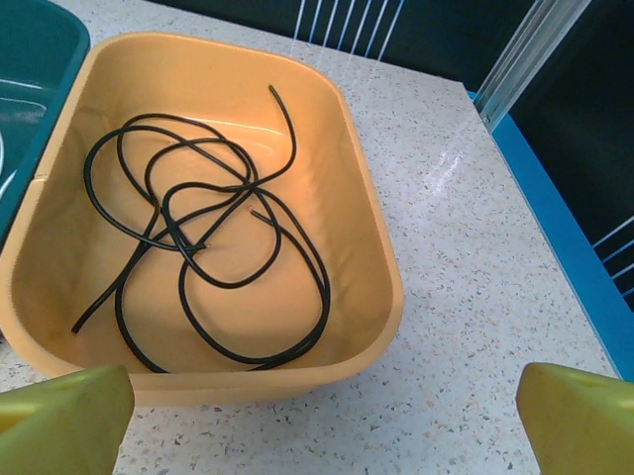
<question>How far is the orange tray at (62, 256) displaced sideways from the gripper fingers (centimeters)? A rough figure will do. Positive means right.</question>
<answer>-12</answer>
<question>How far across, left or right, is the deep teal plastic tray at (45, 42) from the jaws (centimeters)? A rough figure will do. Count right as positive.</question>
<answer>-19</answer>
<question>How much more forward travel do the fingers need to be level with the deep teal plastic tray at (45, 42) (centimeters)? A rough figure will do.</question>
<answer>22</answer>
